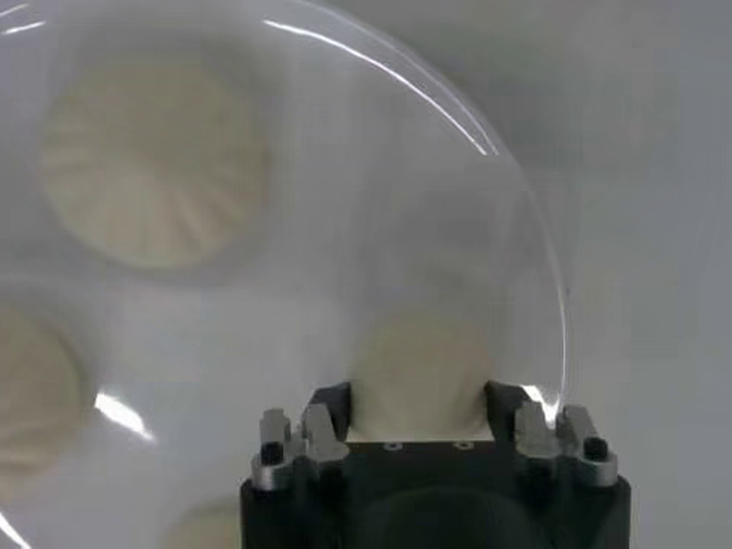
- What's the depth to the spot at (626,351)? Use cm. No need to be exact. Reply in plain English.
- 26 cm or so.
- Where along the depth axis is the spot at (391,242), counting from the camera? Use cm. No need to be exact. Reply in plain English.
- It's 26 cm away.
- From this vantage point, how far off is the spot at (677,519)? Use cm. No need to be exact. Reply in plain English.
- It's about 28 cm away.
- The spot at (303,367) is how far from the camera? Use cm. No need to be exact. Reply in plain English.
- I'd estimate 26 cm.
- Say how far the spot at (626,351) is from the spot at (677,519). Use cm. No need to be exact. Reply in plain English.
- It's about 11 cm.
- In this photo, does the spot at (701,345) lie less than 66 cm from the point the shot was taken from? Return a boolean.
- True
